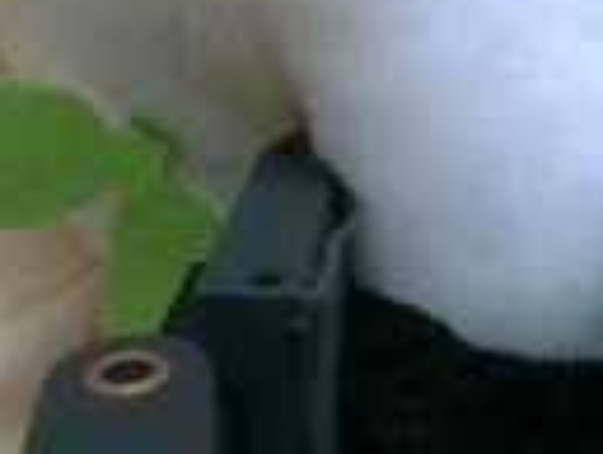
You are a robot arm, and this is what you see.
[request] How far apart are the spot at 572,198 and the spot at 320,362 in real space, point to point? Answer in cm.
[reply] 2.5
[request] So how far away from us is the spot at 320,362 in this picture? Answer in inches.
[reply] 3.0
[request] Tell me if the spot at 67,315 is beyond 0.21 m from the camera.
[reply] No.
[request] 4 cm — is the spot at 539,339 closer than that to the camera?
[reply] No.
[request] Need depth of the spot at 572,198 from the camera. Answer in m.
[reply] 0.083
